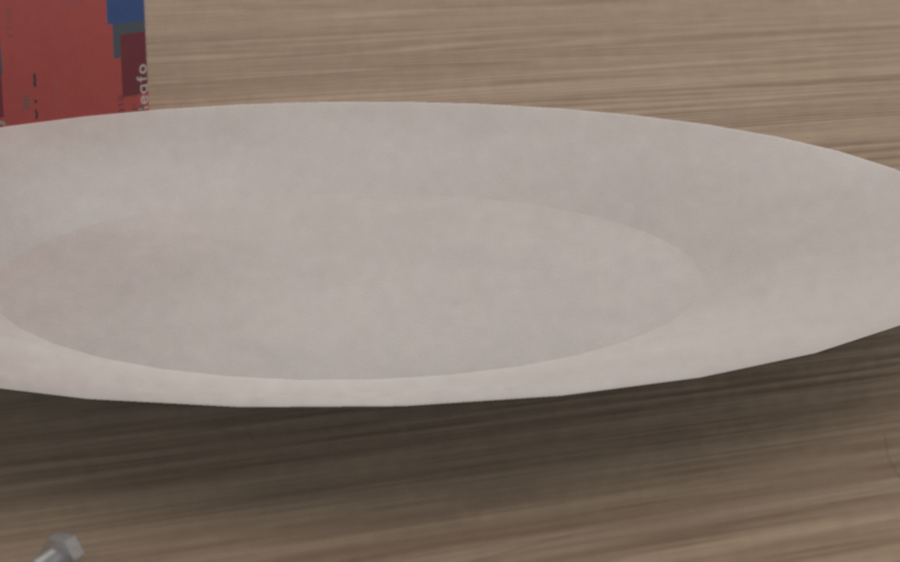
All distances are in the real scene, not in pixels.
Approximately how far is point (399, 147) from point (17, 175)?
0.10 meters

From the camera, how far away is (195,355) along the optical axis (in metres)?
0.30

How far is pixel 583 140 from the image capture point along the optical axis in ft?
1.45

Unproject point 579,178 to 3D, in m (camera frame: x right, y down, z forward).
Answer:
(0.031, -0.025, 0.423)

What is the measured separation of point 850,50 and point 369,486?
1.648 feet

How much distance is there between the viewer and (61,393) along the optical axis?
239 millimetres

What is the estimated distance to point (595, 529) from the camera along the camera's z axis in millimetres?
240

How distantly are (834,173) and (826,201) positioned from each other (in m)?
0.02

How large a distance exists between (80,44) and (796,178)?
0.755 ft

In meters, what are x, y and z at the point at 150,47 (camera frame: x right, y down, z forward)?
(-0.123, -0.096, 0.714)

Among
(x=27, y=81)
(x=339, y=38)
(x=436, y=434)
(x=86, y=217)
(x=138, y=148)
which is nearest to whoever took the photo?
(x=436, y=434)

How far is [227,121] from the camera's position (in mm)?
457

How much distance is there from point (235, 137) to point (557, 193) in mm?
89

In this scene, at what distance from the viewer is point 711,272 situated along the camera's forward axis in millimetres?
354

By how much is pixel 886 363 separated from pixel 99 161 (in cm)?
20.5

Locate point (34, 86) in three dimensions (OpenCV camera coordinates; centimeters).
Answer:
(-12.1, -5.7, 50.7)

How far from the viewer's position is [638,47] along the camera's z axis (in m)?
0.72

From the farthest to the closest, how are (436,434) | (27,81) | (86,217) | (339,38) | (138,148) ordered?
(339,38) → (27,81) → (138,148) → (86,217) → (436,434)

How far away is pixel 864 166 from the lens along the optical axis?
1.289 feet

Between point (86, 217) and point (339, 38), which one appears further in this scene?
point (339, 38)

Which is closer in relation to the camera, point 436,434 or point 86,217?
point 436,434

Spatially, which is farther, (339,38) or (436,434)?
(339,38)

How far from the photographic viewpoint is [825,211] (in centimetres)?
37.0
